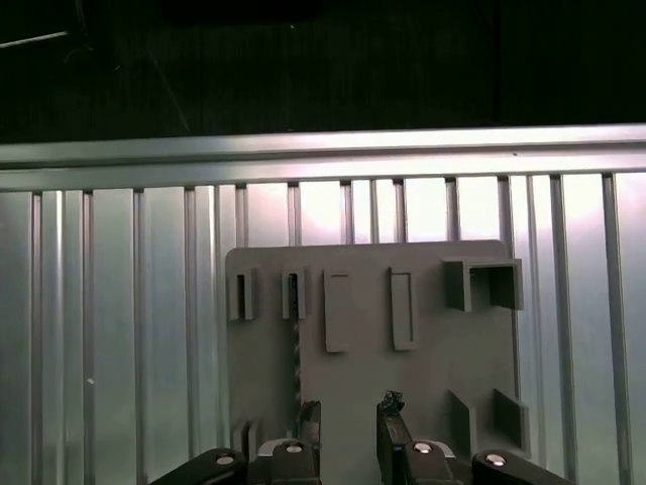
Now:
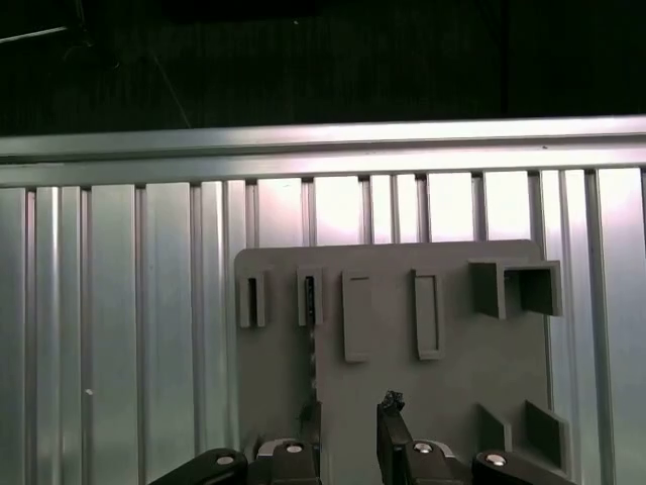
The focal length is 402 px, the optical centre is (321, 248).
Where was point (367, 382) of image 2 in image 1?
[348, 371]
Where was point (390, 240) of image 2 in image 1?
[369, 240]
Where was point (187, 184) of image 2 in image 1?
[181, 188]
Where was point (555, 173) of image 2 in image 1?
[523, 178]
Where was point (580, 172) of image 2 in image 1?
[547, 177]
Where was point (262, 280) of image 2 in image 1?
[250, 277]
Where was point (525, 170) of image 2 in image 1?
[495, 175]
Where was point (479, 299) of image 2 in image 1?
[450, 294]
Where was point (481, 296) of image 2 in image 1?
[452, 292]
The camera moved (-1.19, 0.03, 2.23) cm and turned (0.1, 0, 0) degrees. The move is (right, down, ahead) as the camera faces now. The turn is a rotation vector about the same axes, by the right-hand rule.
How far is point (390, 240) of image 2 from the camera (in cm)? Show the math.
Same point in image 1: (369, 240)
Lens distortion: small
Without the rotation = (369, 240) rotated by (-0.1, 0, 0) degrees = (369, 241)
Shift in x = 369 - 390 = -21 px
Pixels from centre = 369 - 321 = 48 px
Depth = (focal length * move right - pixels from centre * move ahead) / shift = (402 * (-1.19) - 48 * 2.23) / (-21) = (-478.38 - 107.04) / (-21) = -585.42 / (-21) = 27.9 cm
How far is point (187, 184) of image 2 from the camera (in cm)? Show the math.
Same point in image 1: (181, 188)
Lens distortion: small
Without the rotation = (181, 188) rotated by (-0.1, 0, 0) degrees = (181, 189)
Shift in x = 181 - 187 = -6 px, too small to triangulate
Depth by eye: about 28.3 cm
